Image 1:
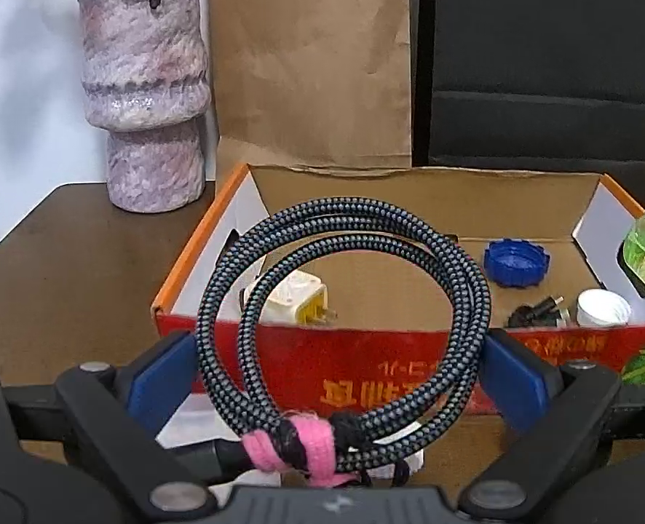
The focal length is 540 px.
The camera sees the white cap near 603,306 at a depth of 339 millimetres.
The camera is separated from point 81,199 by 578 millimetres.
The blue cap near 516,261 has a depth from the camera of 409 millimetres.
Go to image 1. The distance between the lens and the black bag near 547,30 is 439 millimetres.
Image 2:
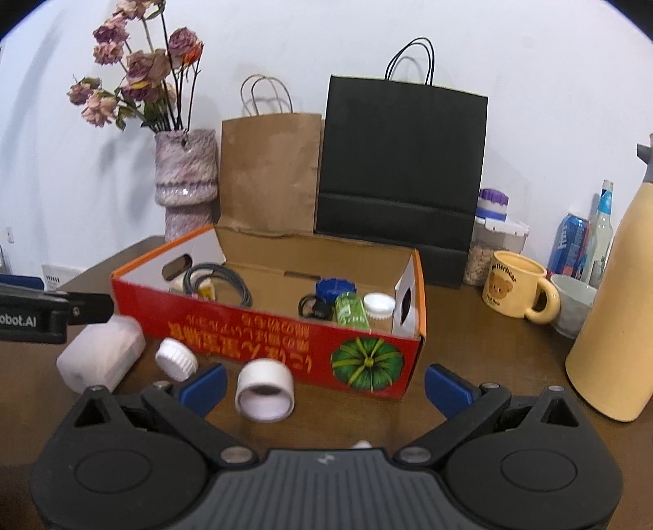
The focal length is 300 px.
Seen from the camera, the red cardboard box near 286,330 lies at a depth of 240 millimetres.
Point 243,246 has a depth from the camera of 474 millimetres.
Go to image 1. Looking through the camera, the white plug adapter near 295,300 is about 350 millimetres away.
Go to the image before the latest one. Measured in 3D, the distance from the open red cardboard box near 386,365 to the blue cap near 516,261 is 188 millimetres.
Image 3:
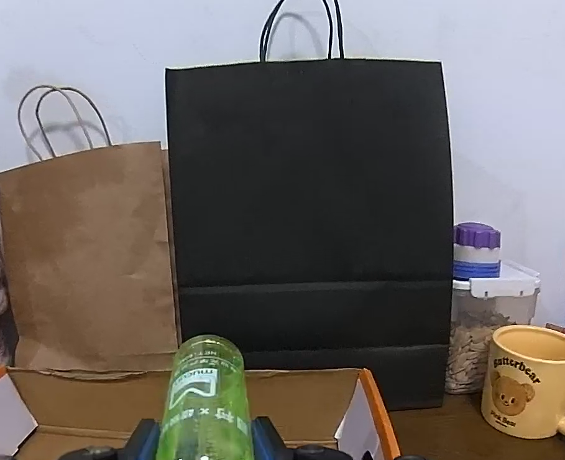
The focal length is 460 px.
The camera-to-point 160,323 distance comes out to 442 millimetres.
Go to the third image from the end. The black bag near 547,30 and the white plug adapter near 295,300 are 338 millimetres apart.
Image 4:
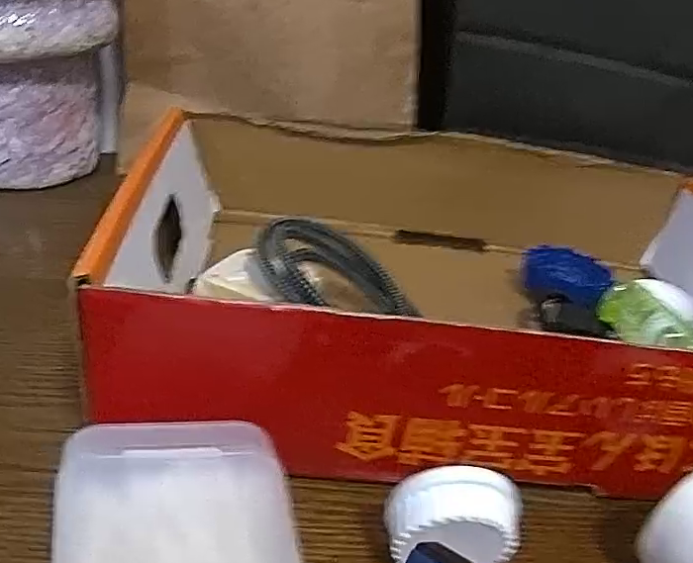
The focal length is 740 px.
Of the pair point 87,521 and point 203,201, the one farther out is point 203,201.
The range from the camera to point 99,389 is 228 millimetres.
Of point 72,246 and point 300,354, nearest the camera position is point 300,354.
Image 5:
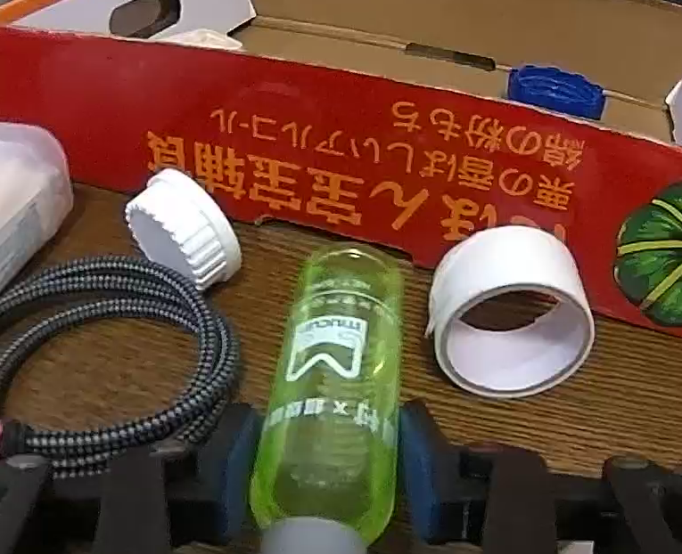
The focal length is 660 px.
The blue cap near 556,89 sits 326 millimetres from the camera.
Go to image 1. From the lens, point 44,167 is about 640 millimetres away.
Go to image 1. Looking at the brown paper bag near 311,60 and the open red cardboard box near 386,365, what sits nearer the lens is the open red cardboard box.
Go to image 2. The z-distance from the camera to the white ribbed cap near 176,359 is 230 millimetres.
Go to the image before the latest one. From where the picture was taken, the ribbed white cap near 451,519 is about 201 millimetres away.
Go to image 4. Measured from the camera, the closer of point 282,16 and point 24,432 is point 24,432.
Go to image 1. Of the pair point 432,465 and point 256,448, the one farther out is point 432,465.
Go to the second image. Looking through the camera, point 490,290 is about 421 millimetres away.
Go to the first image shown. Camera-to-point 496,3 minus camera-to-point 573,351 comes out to 169 millimetres.
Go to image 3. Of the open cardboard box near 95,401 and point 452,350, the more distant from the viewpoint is point 452,350.
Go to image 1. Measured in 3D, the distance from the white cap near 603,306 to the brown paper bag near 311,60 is 349 millimetres.
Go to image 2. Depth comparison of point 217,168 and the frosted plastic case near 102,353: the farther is point 217,168.
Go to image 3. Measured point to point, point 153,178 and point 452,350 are 343 millimetres apart.
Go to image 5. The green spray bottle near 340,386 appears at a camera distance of 132 millimetres.
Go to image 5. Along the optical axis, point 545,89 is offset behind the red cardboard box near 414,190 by 115 millimetres.
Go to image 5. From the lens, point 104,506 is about 76 millimetres away.
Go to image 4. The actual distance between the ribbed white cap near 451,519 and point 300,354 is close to 67 millimetres.
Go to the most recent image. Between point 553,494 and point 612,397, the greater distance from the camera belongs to point 612,397.
